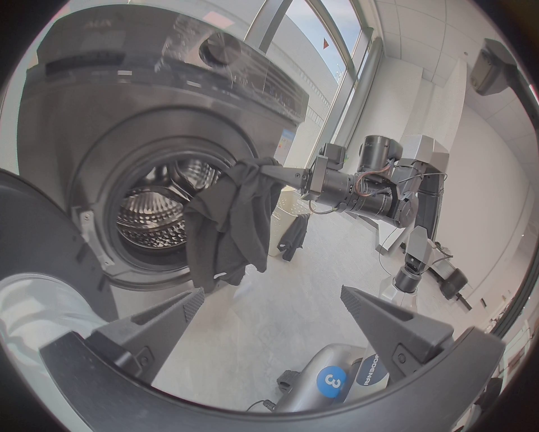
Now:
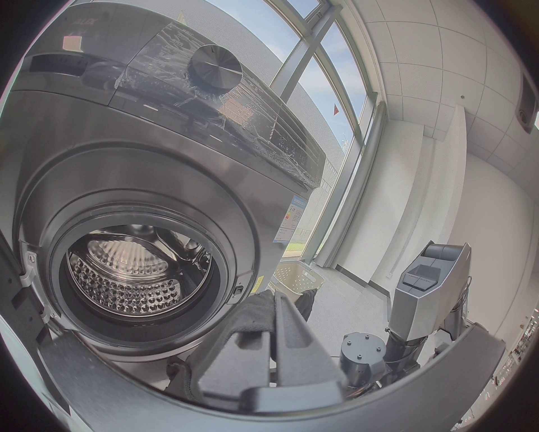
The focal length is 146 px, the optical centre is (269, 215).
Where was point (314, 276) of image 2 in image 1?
[307, 204]
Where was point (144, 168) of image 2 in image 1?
[183, 121]
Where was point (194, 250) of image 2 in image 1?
[203, 188]
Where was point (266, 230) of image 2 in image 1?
[264, 155]
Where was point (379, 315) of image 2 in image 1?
[368, 243]
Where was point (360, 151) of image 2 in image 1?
[353, 85]
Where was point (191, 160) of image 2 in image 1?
[212, 111]
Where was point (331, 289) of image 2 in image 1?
[326, 220]
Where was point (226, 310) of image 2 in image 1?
hidden
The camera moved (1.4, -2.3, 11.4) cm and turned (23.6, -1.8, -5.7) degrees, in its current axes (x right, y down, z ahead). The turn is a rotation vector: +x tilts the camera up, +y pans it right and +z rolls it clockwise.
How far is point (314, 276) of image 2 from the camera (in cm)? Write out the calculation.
Same point in image 1: (307, 204)
Lens distortion: small
Corrected for the turn = (307, 204) rotated by (-23.6, 1.8, 5.7) degrees = (312, 271)
Shift in y = 271 − 276 = -5 px, too small to triangulate
Depth by eye ≈ 90.5 cm
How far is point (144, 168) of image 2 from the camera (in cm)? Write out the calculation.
Same point in image 1: (183, 121)
Lens distortion: too large to triangulate
Depth by eye ≈ 12.1 cm
